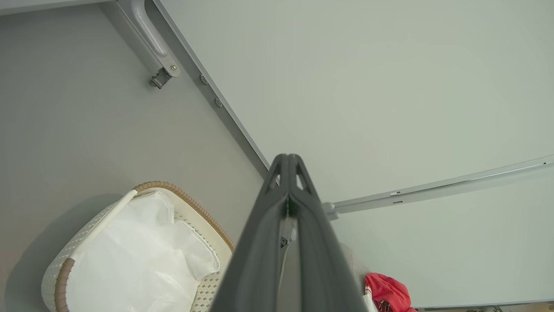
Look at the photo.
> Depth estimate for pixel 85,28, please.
It's 484 mm away.
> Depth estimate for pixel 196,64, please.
It's 690 mm away.
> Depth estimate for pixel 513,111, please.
It's 573 mm away.
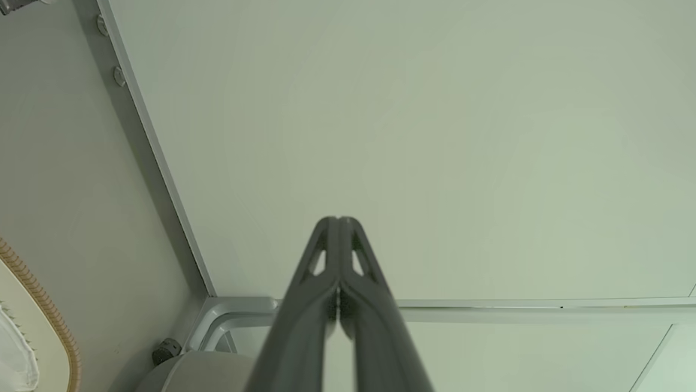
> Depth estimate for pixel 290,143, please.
It's 697 mm away.
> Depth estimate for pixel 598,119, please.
It's 627 mm away.
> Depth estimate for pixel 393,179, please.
It's 727 mm away.
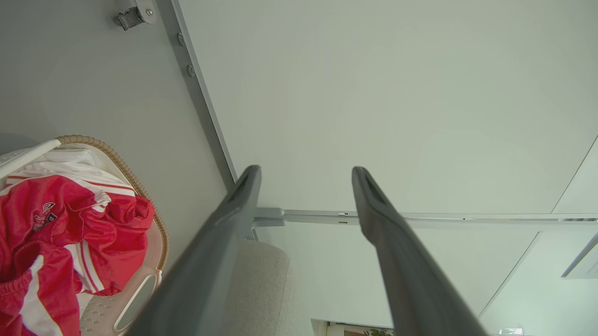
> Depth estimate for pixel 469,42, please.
It's 511 mm away.
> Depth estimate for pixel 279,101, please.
It's 683 mm away.
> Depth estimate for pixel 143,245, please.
It's 398 mm away.
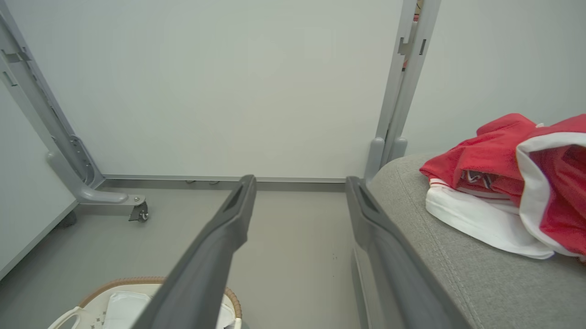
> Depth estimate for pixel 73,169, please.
It's 705 mm away.
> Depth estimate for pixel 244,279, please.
It's 564 mm away.
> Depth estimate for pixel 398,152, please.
It's 687 mm away.
